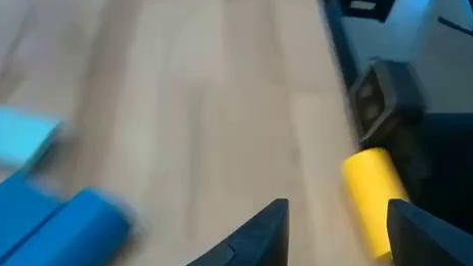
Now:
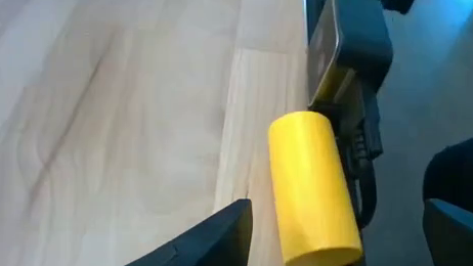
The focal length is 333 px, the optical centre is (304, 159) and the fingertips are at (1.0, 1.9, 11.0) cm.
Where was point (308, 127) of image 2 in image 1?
[375, 160]
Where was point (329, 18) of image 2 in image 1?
[376, 79]
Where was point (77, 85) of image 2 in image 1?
[183, 140]
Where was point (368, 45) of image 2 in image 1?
[409, 100]
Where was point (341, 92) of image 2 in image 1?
[389, 131]
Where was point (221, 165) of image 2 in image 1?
[307, 192]
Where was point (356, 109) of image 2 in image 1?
[405, 145]
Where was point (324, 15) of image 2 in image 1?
[369, 74]
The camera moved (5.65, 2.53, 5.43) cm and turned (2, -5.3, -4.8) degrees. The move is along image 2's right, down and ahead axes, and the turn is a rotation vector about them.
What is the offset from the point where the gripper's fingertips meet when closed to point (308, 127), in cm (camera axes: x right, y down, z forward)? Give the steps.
In image 1: (375, 160)
Lens distortion: small
With the camera's turn undone = (375, 160) rotated by (-2, 5.3, 4.8) degrees = (407, 179)
Disparity in x = 407 - 308 = 99 px
Pixels from centre = 407 - 304 = 103 px
Depth = (focal length * move right - pixels from centre * move ahead) / disparity = (333 * 5.65 - 103 * 5.43) / 99 = (1881.45 - 559.29) / 99 = 1322.16 / 99 = 13.4 cm
Right of the camera = (x - centre x) * depth / focal length = (308 - 304) * 13.4 / 333 = 0.2 cm
Down from the camera = (y - centre y) * depth / focal length = (127 - 159) * 13.4 / 333 = -1.3 cm
Offset = (right, down, depth) - fingertips = (0.2, -1.3, 13.4) - (1.0, 1.9, 11.0) = (-0.8, -3.2, 2.4) cm
Between the fingers? no
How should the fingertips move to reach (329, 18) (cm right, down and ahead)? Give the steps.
In image 1: (376, 79)
Lens distortion: small
With the camera's turn undone = (376, 79) rotated by (-2, 5.3, 4.8) degrees = (414, 97)
Disparity in x = 414 - 329 = 85 px
Pixels from centre = 414 - 304 = 110 px
Depth = (focal length * move right - pixels from centre * move ahead) / disparity = (333 * 5.65 - 110 * 5.43) / 85 = (1881.45 - 597.3) / 85 = 1284.15 / 85 = 15.1 cm
Right of the camera = (x - centre x) * depth / focal length = (329 - 304) * 15.1 / 333 = 1.1 cm
Down from the camera = (y - centre y) * depth / focal length = (18 - 159) * 15.1 / 333 = -6.4 cm
Offset = (right, down, depth) - fingertips = (1.1, -6.4, 15.1) - (1.0, 1.9, 11.0) = (0.1, -8.3, 4.1) cm
Between the fingers? no
